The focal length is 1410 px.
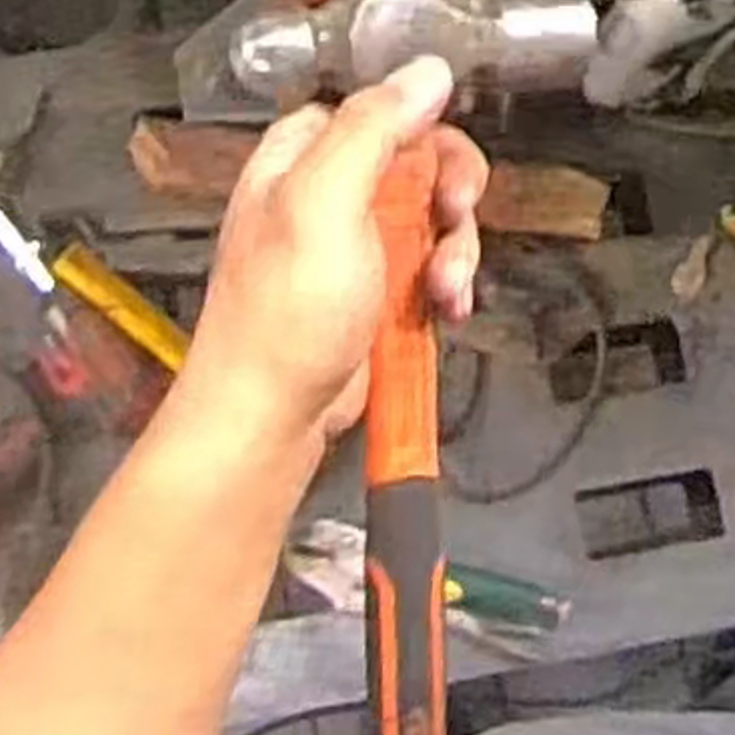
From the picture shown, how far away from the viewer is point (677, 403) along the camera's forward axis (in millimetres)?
1095

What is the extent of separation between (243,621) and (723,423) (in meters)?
0.714

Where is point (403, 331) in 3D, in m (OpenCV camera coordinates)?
(0.012, -0.012, 0.453)

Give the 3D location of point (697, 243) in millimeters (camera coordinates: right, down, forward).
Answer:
(262, -98, 1105)

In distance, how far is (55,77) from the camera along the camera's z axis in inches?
44.71

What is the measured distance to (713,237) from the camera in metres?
1.104

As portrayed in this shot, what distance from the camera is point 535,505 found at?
107.4 cm

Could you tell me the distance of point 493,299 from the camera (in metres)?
1.073

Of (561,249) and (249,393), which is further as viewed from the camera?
(561,249)

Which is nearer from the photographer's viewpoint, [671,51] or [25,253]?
[671,51]

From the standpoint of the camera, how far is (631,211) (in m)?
1.098

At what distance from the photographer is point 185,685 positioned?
1.463 ft

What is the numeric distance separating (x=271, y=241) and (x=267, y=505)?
0.085 m

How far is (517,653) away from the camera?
1.036 m

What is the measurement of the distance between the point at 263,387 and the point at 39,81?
805 mm

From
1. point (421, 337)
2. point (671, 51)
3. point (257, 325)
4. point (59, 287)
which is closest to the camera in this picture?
point (257, 325)

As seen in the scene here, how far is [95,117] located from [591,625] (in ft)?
1.838

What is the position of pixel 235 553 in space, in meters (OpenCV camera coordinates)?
(-0.040, 0.056, 0.430)

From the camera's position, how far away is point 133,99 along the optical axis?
1148mm

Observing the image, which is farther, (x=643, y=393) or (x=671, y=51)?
(x=643, y=393)

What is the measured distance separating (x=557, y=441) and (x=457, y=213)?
2.161 feet

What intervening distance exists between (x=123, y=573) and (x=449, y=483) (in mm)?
668

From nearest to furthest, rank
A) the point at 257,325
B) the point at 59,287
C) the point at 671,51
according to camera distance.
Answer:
1. the point at 257,325
2. the point at 671,51
3. the point at 59,287
